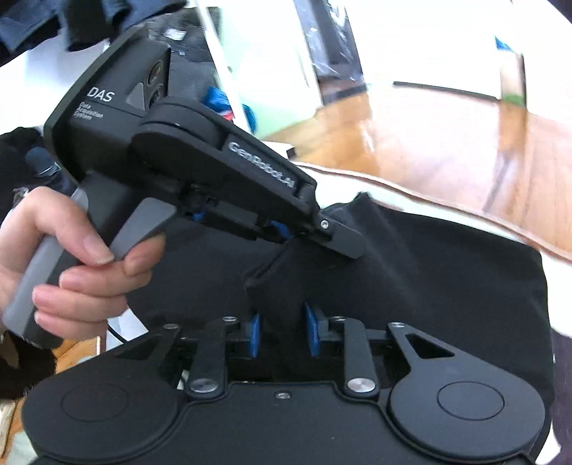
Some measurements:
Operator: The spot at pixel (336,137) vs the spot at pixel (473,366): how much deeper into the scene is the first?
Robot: Measured from the camera, the spot at pixel (336,137) sits behind the spot at pixel (473,366) by 633 mm.
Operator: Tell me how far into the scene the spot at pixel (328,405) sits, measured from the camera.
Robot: The distance between the lens and the spot at pixel (328,405) is 52 mm.
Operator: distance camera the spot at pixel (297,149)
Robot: The distance from the camera to the spot at pixel (297,149) is 682 mm.
